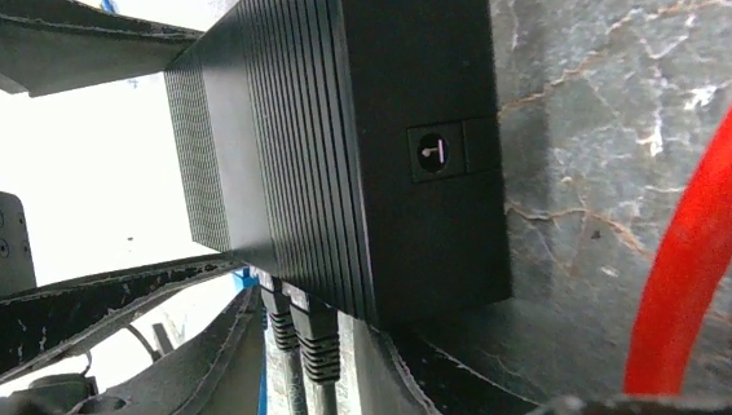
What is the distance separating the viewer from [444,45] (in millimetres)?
91

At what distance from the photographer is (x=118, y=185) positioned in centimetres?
69.5

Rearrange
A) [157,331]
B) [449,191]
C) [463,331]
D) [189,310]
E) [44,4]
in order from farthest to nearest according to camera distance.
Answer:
[157,331]
[189,310]
[44,4]
[463,331]
[449,191]

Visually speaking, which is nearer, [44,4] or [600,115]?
[600,115]

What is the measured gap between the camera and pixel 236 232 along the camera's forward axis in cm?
15.9

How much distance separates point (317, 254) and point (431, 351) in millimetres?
29

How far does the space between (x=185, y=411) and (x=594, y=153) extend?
66 millimetres

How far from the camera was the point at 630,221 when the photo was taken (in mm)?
81

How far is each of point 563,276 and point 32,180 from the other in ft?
2.30

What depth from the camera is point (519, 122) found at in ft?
0.31

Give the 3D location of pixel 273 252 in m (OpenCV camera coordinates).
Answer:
(-0.023, 0.011, 0.133)

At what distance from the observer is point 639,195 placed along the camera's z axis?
0.258ft

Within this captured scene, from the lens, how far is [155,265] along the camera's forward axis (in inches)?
6.53

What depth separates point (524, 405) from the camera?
74mm

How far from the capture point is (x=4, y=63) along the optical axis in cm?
16.4

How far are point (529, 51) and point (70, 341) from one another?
12.7cm

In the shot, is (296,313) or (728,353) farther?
(296,313)

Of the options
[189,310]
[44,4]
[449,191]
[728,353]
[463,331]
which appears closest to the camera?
[728,353]

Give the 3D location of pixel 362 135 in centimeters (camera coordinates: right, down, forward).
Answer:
(-0.1, -1.1, 8.8)

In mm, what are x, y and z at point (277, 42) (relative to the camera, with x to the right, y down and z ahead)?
(-17, -32, 108)

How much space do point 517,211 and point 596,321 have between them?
0.072 ft

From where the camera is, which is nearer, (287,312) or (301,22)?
(301,22)
